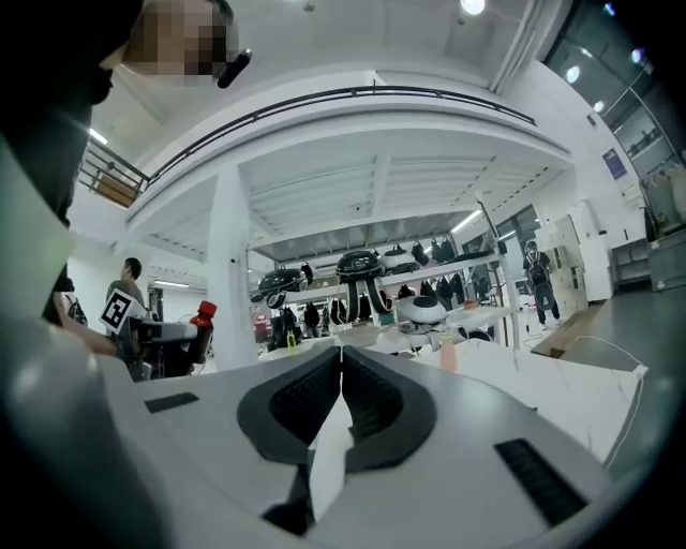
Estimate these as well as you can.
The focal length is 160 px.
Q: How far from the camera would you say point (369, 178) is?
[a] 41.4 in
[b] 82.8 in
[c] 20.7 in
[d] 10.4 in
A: b
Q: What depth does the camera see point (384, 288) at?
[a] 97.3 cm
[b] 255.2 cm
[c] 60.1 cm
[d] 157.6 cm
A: a
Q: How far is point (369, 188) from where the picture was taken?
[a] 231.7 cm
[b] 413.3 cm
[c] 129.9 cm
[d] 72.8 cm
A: a
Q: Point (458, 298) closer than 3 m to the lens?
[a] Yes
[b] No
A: a
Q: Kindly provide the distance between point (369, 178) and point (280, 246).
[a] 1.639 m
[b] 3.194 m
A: a
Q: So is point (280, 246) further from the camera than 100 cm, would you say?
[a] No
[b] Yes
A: b
